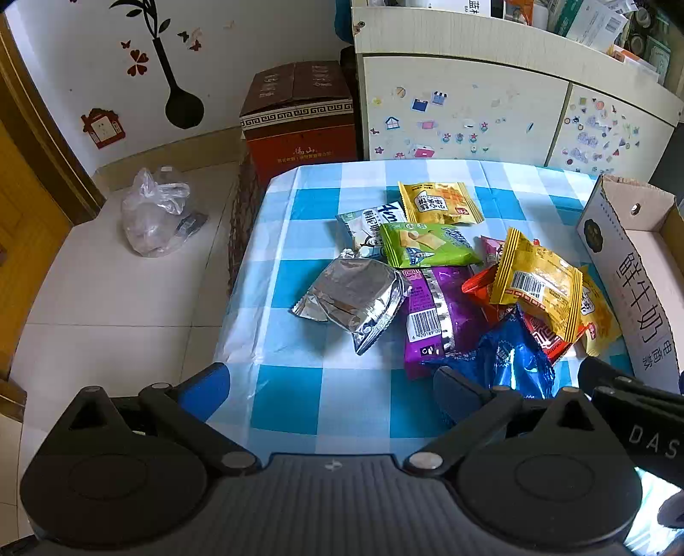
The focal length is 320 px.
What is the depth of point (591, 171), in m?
0.350
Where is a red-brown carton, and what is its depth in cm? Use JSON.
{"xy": [299, 116], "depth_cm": 51.1}
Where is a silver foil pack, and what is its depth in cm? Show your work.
Pixel: (355, 295)
Edge pixels: (335, 324), (376, 260)
Size in pixels = √((376 − 335)² + (324 − 260)²) = 76 px
True size ≈ 6.1 cm
Depth = focal length × true size / size in pixels = 320 × 6.1 / 76 = 25.7 cm
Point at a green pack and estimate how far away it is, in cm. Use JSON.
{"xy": [428, 250], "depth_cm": 25.7}
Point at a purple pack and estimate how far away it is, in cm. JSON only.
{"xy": [432, 312], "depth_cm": 23.8}
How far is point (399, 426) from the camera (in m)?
0.223
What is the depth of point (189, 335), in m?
0.613
